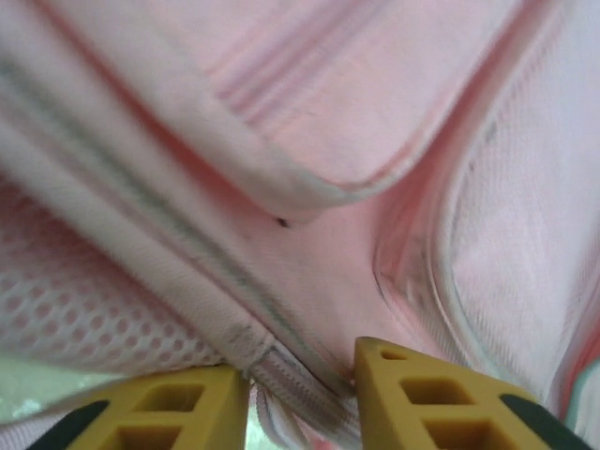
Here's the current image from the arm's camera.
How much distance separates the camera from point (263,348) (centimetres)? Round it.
Approximately 7 cm.

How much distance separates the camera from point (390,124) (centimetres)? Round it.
Approximately 8 cm.

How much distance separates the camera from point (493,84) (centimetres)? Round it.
Approximately 10 cm.

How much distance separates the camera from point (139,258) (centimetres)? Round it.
Approximately 6 cm.

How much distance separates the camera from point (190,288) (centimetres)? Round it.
Approximately 7 cm.

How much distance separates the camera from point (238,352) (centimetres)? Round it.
Approximately 7 cm.

